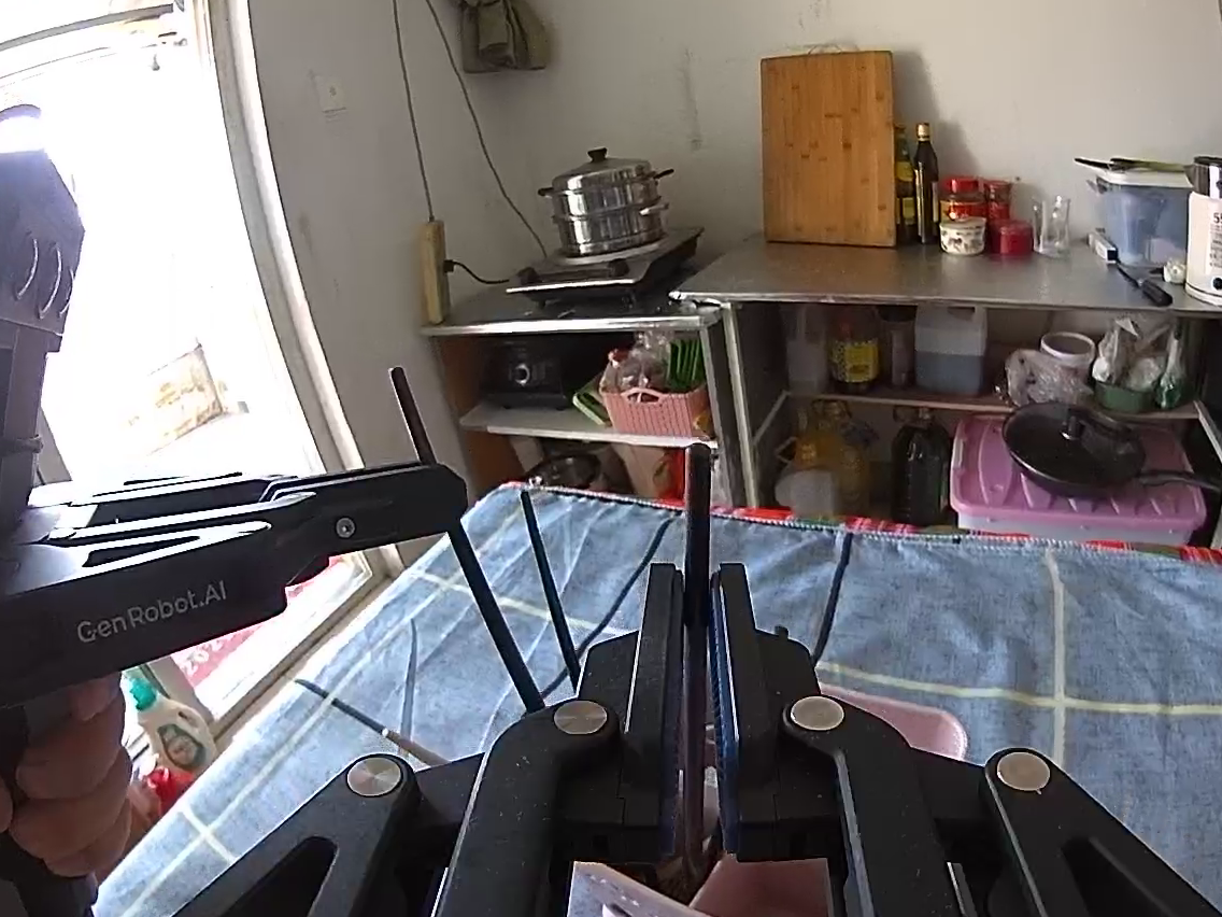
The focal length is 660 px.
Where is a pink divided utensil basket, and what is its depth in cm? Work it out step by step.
Position in the image: (636, 412)
Edges: (607, 415), (709, 411)
Apparent size = sqrt((709 - 607)^2 + (415 - 411)^2) = 102 px
True size: about 21.6 cm
Depth = focal length * true size / apparent size = 660 * 21.6 / 102 = 139.8 cm
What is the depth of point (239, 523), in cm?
11.4
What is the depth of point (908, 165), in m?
1.299
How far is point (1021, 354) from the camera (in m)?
1.305
